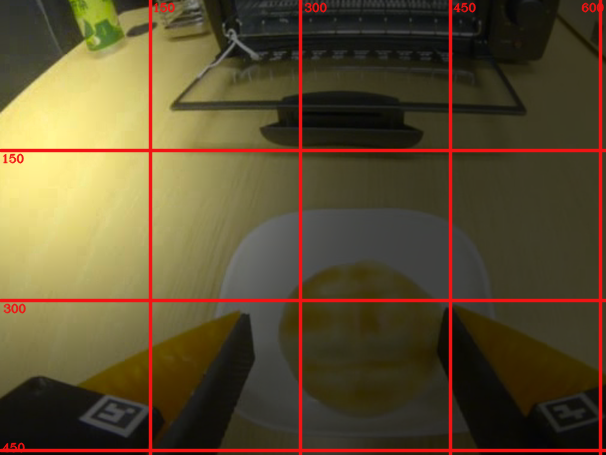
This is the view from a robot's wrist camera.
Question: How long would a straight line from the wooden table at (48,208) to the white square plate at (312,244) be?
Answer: 23.0 cm

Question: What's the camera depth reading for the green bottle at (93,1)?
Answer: 39.4 cm

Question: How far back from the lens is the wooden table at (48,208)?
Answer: 28.3 cm

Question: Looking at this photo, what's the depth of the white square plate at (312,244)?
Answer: 22.6 cm

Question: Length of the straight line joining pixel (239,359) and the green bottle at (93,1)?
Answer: 54.3 cm

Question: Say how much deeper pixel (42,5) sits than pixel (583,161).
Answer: 38.2 cm

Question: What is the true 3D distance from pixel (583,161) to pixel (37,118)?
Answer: 57.5 cm

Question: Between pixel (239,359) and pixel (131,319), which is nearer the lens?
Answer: pixel (239,359)

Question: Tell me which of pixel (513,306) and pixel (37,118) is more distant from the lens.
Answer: pixel (37,118)

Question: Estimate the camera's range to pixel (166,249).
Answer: 24.1 cm

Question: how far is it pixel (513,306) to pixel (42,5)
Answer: 104.7 cm

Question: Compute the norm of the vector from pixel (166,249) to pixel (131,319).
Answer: 5.7 cm

